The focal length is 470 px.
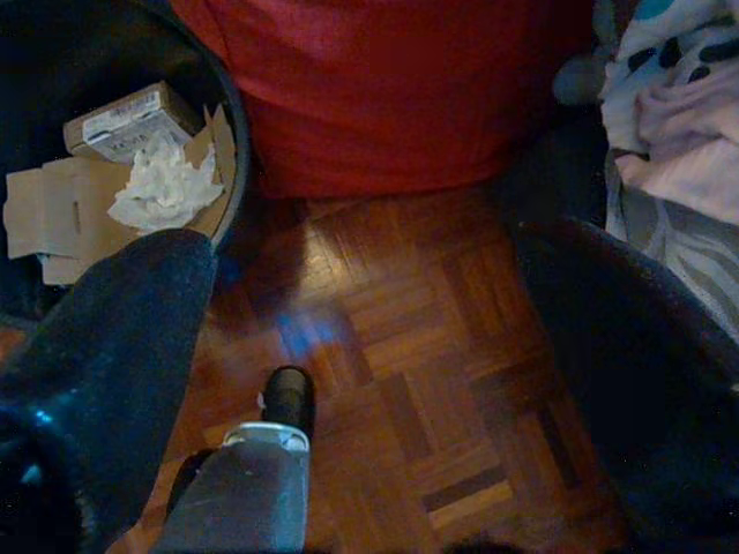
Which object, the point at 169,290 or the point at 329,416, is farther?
the point at 329,416

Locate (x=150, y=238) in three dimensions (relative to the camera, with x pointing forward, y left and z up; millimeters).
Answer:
(88, 41, 6)

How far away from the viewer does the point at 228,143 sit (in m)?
0.461

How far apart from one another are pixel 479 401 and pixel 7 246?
1.903 feet

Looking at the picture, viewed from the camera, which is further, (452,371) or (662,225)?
(452,371)

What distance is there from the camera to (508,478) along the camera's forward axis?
0.641 metres

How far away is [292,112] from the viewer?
1.398 feet

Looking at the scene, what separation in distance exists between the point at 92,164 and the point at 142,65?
0.122 meters

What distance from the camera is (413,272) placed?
2.149 ft

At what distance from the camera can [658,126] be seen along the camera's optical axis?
11.45 inches

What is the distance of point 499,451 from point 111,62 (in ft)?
2.188

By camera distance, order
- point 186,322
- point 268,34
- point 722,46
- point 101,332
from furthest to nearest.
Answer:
1. point 268,34
2. point 722,46
3. point 186,322
4. point 101,332

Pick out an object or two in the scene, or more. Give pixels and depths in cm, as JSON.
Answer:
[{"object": "red cushion", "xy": [394, 82], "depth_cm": 42.9}, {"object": "wood floor", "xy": [403, 345], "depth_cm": 64.9}]

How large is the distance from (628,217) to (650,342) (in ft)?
1.300

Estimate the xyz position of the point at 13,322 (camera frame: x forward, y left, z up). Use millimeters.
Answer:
(372, 286, -42)

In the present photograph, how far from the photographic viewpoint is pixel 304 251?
0.655 m

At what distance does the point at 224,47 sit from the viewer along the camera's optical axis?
1.188ft

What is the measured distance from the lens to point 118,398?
2.44 inches
